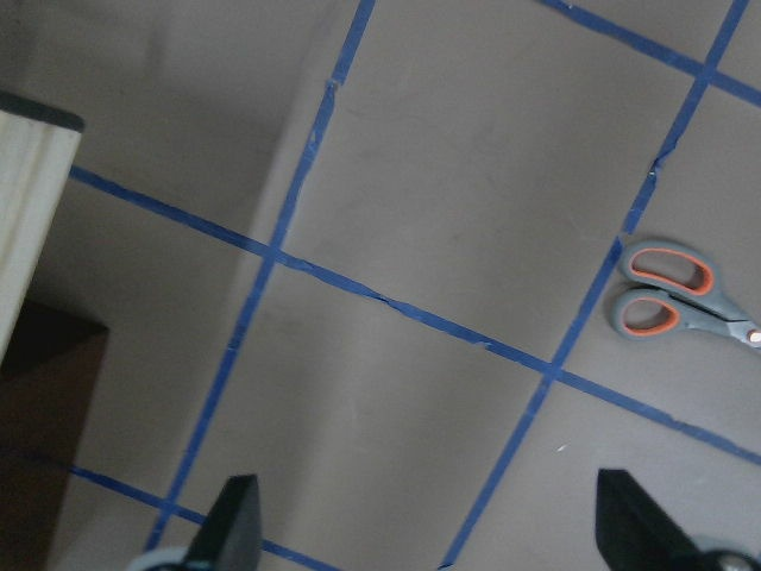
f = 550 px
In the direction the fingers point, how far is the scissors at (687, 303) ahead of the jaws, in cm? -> approx. 26.5 centimetres
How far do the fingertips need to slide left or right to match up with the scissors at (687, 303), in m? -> right: 0.220 metres
